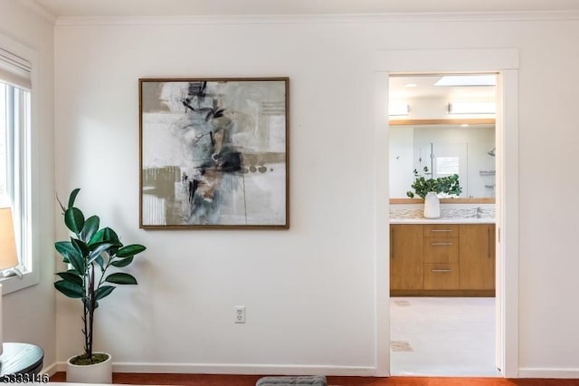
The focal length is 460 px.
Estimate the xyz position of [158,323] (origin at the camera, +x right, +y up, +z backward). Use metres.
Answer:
(-0.91, -0.91, -3.17)

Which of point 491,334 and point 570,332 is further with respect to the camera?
point 491,334

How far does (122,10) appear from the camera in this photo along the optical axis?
301 centimetres

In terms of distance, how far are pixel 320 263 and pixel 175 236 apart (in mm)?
1016

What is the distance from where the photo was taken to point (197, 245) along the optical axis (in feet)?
10.4

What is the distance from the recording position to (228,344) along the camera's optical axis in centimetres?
316

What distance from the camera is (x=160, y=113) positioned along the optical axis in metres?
3.13

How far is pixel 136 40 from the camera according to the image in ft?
10.3

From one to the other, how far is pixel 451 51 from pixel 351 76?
26.9 inches

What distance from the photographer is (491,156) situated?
578cm

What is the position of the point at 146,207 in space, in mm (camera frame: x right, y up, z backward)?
(-986, -96, -3139)

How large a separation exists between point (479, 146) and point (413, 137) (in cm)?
83

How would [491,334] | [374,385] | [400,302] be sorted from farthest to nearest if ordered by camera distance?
[400,302], [491,334], [374,385]

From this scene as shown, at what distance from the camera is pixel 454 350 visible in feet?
11.9

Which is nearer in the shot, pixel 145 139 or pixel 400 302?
pixel 145 139

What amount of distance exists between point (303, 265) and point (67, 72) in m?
2.12

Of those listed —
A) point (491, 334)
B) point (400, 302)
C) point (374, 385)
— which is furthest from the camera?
point (400, 302)

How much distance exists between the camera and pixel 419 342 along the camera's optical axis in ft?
12.5

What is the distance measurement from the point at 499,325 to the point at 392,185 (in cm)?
284

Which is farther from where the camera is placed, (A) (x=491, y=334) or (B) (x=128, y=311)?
(A) (x=491, y=334)

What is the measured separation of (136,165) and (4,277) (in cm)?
104

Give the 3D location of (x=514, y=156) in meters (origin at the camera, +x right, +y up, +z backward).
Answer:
(1.50, 0.24, -3.04)

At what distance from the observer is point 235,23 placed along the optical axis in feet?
10.2
